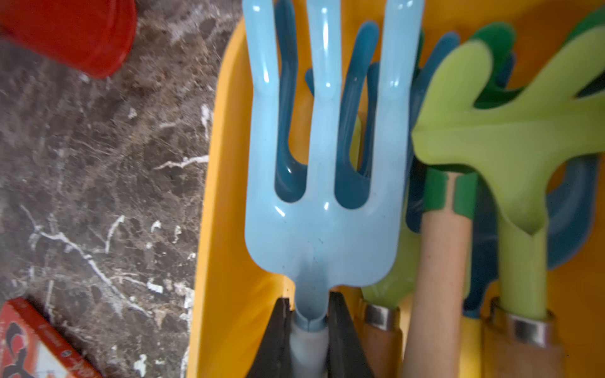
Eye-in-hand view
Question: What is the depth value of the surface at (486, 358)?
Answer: 0.090 m

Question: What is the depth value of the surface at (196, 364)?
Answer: 0.089 m

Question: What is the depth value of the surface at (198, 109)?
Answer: 0.178 m

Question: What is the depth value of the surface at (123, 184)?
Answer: 0.205 m

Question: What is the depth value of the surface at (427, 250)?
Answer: 0.087 m

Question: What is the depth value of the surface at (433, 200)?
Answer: 0.090 m

